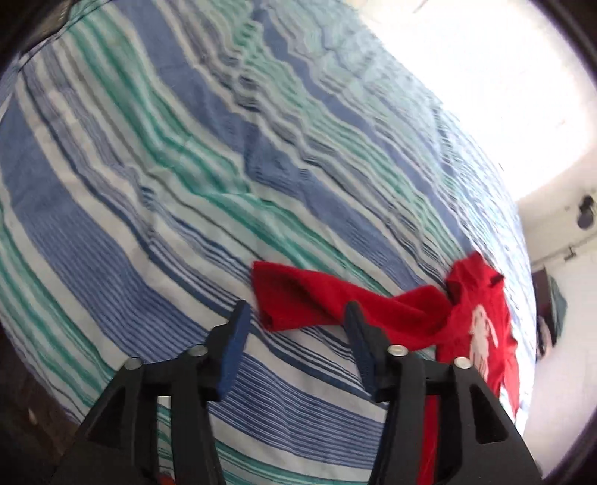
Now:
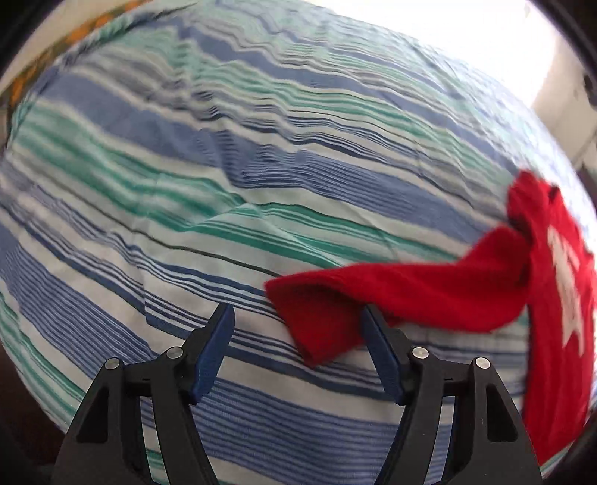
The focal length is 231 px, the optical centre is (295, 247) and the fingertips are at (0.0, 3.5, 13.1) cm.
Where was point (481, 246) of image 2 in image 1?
[411, 293]
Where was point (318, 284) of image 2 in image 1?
[290, 277]
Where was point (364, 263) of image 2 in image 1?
[324, 273]
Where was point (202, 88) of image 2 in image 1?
[249, 76]
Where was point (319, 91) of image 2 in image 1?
[338, 122]
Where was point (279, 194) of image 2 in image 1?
[278, 197]
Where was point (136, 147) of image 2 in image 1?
[177, 102]
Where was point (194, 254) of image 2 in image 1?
[201, 217]
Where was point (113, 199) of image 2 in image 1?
[142, 138]
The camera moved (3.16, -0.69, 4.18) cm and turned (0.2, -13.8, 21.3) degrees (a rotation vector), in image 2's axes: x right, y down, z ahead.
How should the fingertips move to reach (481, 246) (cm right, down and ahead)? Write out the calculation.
Match in image 1: (411, 293)
Lens distortion: too large to triangulate
Estimated depth ≈ 15.6 cm
Right of the camera ≈ 16.5 cm
Down from the camera ≈ -0.1 cm
Offset = (right, down, depth) - fingertips = (16.5, -0.1, 15.6) - (0.0, 3.5, 13.1) = (16.5, -3.6, 2.5) cm
If I closed now, would that point be between the fingertips? no
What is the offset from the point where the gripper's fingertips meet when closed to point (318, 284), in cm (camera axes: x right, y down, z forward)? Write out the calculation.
Match in image 1: (290, 277)
Lens distortion: small
Corrected for the turn = (290, 277) rotated by (-0.2, 13.8, -21.3) degrees = (357, 268)
Shift in x = 357 - 318 = 39 px
Pixels from centre = 357 - 295 = 62 px
Depth = (focal length × move right - pixels from centre × move ahead) / shift = (231 × 3.16 - 62 × 4.18) / 39 = (729.96 - 259.16) / 39 = 470.8 / 39 = 12.1 cm
Right of the camera = (x - centre x) × depth / focal length = (318 - 295) × 12.1 / 231 = 1.2 cm
Down from the camera = (y - centre y) × depth / focal length = (284 - 247) × 12.1 / 231 = 1.9 cm
Offset = (right, down, depth) - fingertips = (1.2, 1.9, 12.1) - (0.0, 3.5, 13.1) = (1.2, -1.6, -1.0) cm
If I closed now, would that point be between the fingertips? maybe
